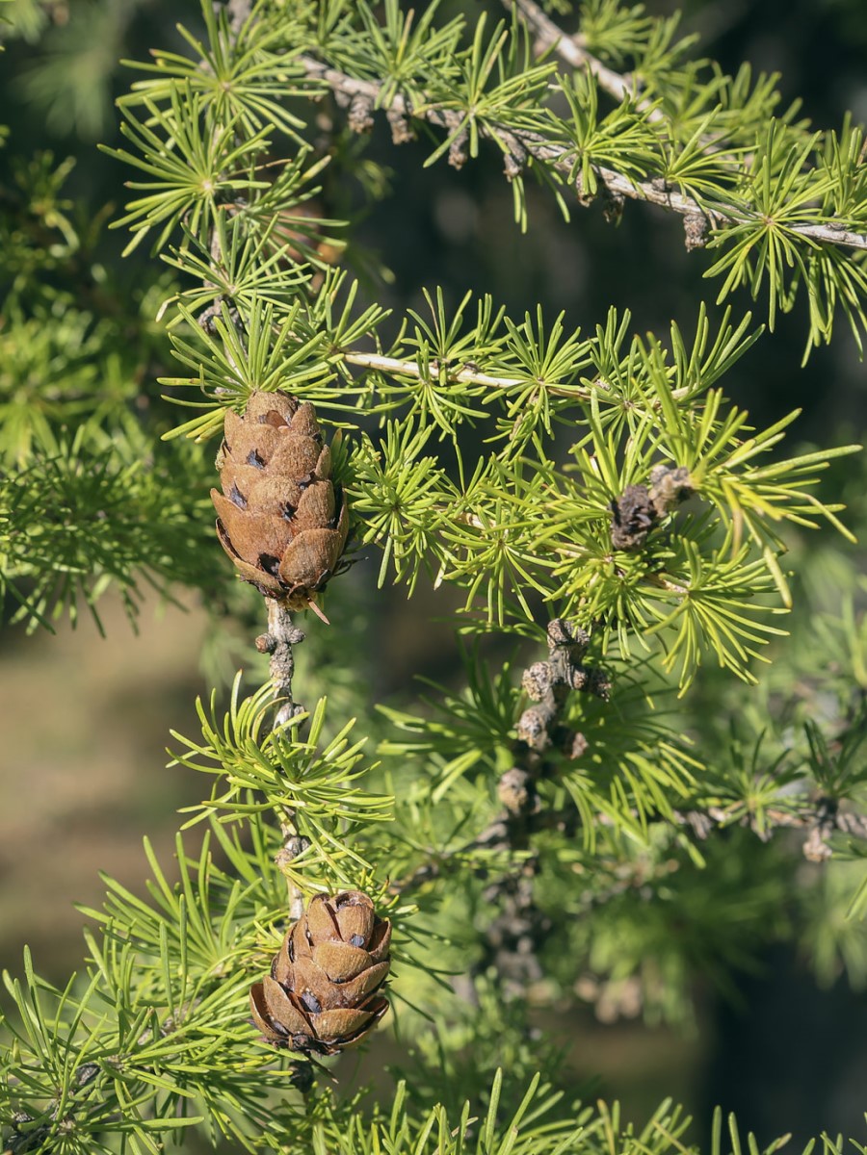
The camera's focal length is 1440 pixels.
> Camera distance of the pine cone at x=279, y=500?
7.9 in
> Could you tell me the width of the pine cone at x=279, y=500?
0.7 in
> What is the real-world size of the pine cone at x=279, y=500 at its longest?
1.2 in
